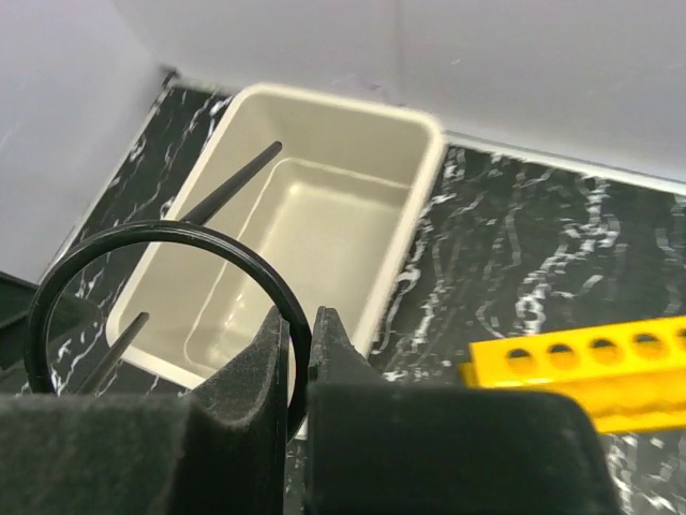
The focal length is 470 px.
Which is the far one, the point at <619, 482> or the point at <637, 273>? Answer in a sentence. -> The point at <637, 273> is farther.
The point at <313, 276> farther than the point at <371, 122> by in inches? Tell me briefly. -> Roughly 3.5 in farther from the camera.
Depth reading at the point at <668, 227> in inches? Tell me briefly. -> About 19.0 in.
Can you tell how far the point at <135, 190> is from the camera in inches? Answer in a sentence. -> It's roughly 24.5 in from the lens.
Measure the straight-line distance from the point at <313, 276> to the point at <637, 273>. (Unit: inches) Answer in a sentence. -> They're about 13.1 in apart.
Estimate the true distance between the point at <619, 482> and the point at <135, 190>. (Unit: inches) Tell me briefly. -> ~24.9 in
